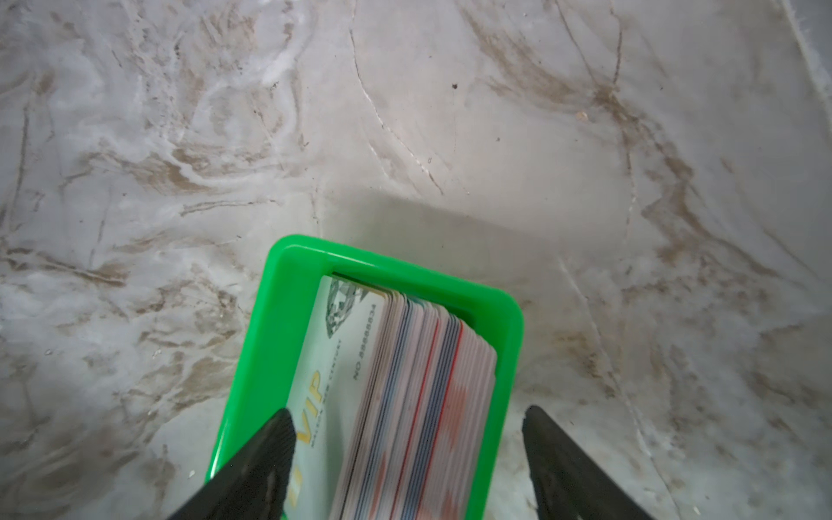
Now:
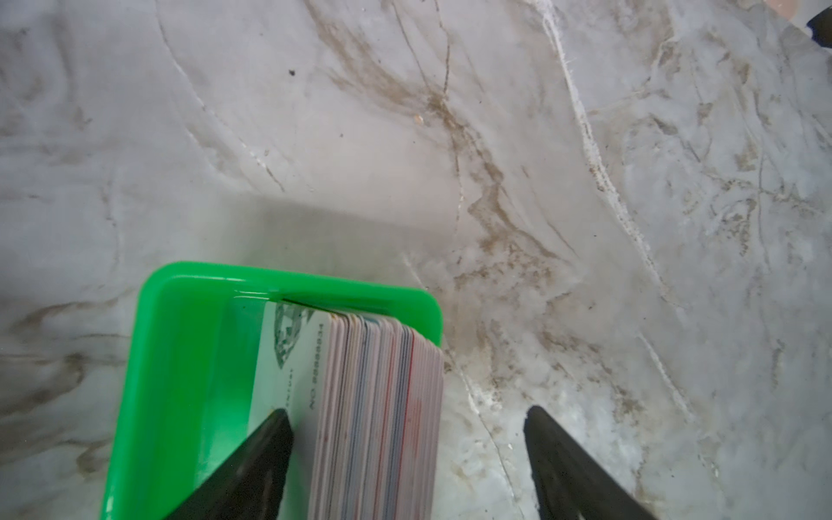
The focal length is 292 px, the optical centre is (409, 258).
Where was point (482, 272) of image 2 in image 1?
[660, 286]
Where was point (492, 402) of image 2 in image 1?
[670, 447]
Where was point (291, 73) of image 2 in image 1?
[454, 87]
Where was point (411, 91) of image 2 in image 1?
[573, 87]
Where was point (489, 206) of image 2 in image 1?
[671, 209]
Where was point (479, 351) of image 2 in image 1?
[654, 381]
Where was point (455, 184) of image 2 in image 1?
[626, 184]
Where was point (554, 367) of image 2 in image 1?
[772, 423]
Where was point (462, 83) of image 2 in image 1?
[637, 70]
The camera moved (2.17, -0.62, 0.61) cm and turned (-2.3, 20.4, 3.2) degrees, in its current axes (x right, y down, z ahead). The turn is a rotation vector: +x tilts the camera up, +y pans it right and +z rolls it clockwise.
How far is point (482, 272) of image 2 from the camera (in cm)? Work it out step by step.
Same point in image 1: (660, 286)
Lens distortion: small
Without the rotation = (660, 286) rotated by (2.3, -20.4, -3.2) degrees = (517, 261)
Shift in x = 517 - 482 = 35 px
Pixels from centre = 517 - 409 = 108 px
Depth = (focal length · move right - pixels from centre · move ahead) / shift = (292 · 2.17 - 108 · 0.61) / 35 = (633.64 - 65.88) / 35 = 567.76 / 35 = 16.2 cm
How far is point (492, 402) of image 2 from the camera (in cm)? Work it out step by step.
Same point in image 1: (670, 447)
Lens distortion: small, but non-square pixels can throw off triangulation
Depth by eye ≈ 15.6 cm
